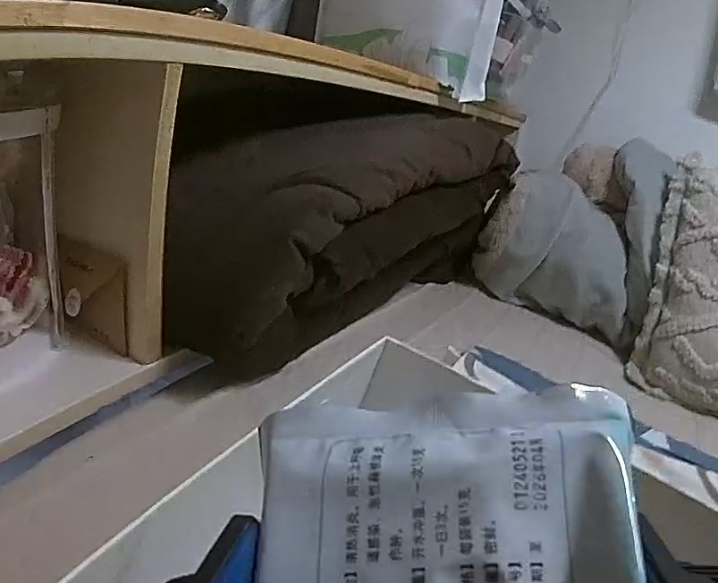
The nearer to the camera, of point <160, 130> and point <426, 432>, is point <426, 432>.
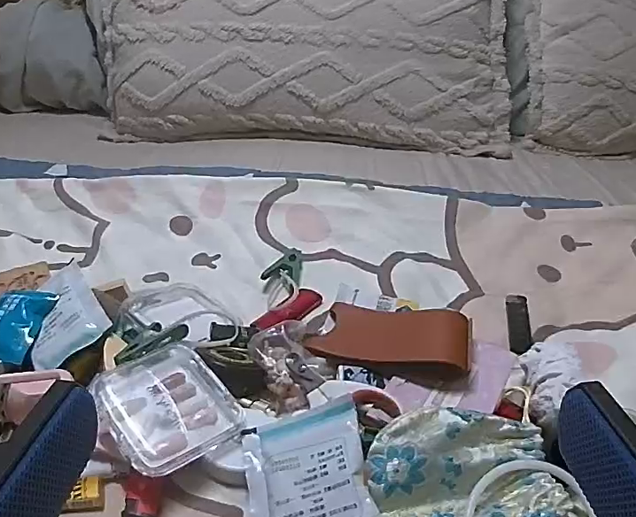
The nearer to the camera, of point <470, 347> and point <461, 487>, is point <461, 487>.
